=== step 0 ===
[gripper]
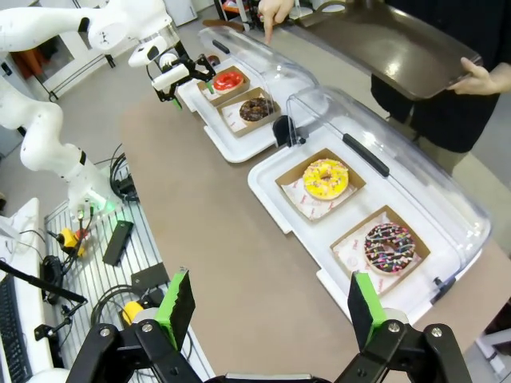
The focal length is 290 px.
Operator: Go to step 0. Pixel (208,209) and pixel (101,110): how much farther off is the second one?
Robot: approx. 197.9 centimeters
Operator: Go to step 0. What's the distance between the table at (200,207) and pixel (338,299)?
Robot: approx. 36.4 centimeters
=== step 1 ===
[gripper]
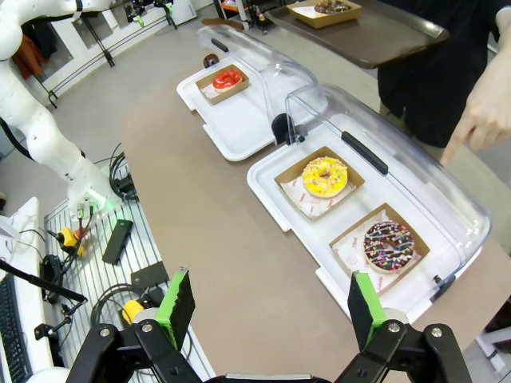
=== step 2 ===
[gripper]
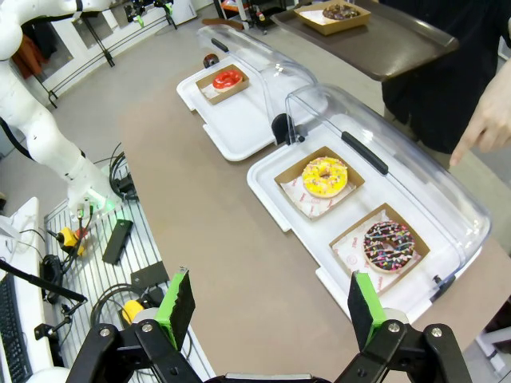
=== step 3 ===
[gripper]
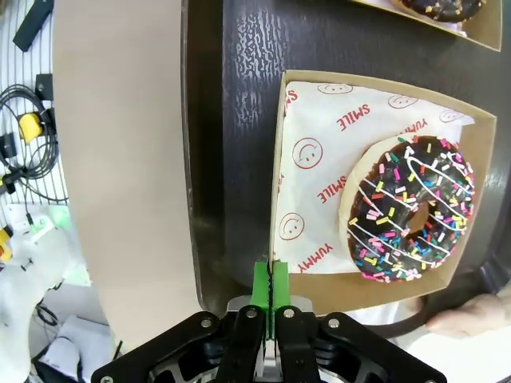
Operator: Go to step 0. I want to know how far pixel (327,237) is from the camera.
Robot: approx. 54.2 centimeters
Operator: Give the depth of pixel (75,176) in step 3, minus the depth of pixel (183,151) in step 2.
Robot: -35.3 centimeters
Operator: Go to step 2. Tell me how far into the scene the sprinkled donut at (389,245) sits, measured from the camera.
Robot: approx. 46.6 centimeters
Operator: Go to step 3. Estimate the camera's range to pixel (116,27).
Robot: approx. 33.1 centimeters
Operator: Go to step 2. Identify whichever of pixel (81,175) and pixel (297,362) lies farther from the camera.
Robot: pixel (81,175)
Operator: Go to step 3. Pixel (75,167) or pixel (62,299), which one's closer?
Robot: pixel (75,167)
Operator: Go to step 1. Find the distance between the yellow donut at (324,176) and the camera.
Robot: approx. 58.8 centimeters
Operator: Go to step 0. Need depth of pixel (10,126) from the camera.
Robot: approx. 58.6 centimeters
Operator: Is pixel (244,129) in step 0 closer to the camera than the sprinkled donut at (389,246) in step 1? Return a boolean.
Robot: false
